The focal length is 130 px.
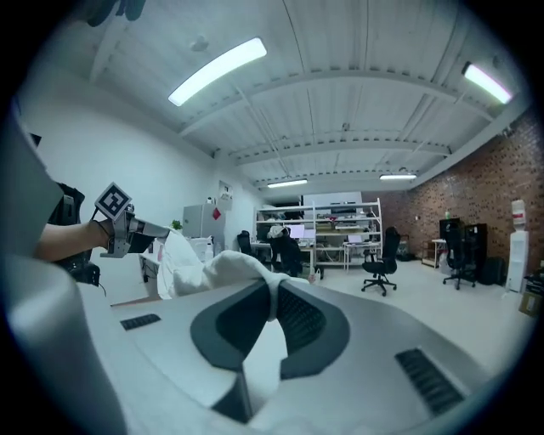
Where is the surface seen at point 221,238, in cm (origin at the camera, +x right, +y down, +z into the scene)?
(-85.9, 35.5, 202.8)

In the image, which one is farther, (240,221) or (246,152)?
(240,221)

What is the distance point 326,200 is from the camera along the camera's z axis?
5614mm

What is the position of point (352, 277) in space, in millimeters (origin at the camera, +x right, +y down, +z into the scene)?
(1812, 1378, 2479)

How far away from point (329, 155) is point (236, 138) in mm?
2131

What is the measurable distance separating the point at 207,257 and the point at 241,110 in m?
2.061

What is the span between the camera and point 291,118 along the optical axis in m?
1.750

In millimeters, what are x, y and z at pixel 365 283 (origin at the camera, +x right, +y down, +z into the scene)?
(1854, 1322, 2042)

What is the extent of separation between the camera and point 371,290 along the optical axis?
1719 mm

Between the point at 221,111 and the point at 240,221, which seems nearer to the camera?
the point at 221,111

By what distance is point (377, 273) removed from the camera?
1.685 m

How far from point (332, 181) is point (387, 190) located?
6.507 feet

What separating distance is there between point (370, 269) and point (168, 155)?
385.0 centimetres

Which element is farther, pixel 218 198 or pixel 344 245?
pixel 344 245

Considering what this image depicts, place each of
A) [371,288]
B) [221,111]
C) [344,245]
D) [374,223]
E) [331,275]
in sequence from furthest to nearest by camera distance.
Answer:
[374,223] > [344,245] > [331,275] > [371,288] > [221,111]

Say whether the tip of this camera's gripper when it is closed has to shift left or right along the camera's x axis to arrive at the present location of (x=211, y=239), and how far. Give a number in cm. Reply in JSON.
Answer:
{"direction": "left", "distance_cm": 58.0}

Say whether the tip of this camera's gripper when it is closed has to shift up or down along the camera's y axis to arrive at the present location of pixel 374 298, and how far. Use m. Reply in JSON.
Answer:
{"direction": "down", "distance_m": 1.221}

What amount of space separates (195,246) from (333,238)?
3.708m

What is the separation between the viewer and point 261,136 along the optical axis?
7.240ft

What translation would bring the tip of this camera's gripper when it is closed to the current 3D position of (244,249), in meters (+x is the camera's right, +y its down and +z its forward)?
(-0.675, 0.721, 2.855)

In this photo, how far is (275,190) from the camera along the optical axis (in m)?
4.727

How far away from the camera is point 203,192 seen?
233.5 centimetres

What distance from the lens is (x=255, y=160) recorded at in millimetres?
2832

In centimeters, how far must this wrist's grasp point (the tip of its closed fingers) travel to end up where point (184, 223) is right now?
223.3

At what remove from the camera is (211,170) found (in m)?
2.516

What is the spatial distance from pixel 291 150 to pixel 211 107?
5.665ft

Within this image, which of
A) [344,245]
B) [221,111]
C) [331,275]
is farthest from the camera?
[344,245]
